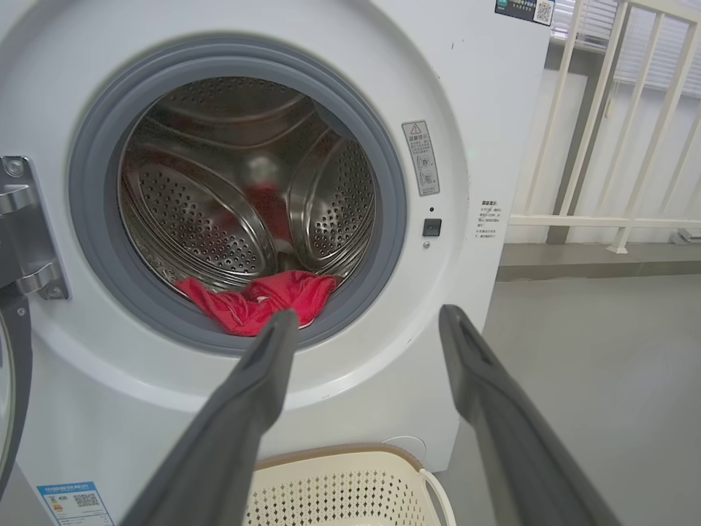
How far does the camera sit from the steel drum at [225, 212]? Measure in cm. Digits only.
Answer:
72.4
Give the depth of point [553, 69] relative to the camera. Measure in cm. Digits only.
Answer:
129.2
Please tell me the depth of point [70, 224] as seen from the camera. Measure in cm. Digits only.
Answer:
34.9
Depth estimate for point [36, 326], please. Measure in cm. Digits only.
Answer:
36.4
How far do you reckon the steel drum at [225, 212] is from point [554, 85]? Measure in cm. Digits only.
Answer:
132.8
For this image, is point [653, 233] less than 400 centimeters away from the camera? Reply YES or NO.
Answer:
YES
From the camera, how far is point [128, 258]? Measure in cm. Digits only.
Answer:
39.6
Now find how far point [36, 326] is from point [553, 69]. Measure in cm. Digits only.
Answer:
162.4
